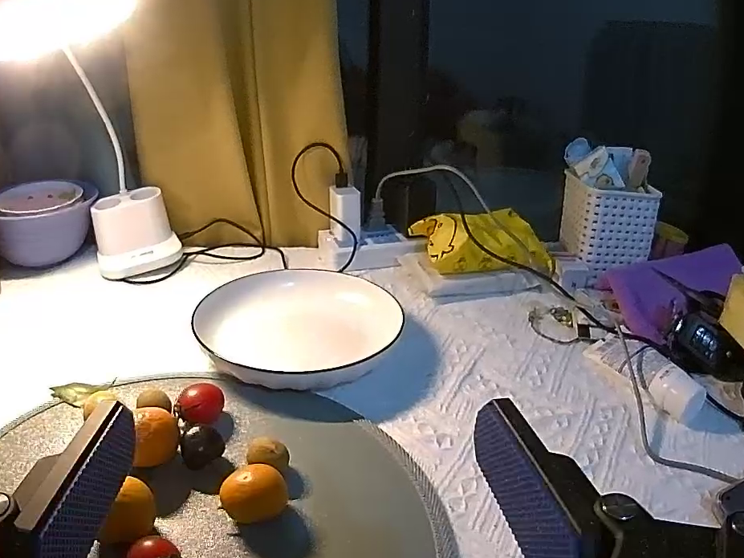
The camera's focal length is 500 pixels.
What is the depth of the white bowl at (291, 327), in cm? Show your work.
Actual size ~ 17.1 cm
Edge pixels: (193, 329), (400, 329)
Apparent size = 400 - 193 = 207 px
Depth = focal length * actual size / apparent size = 500 * 17.1 / 207 = 41.3 cm
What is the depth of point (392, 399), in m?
0.351
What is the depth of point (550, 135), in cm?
64.9
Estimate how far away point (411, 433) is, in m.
0.318
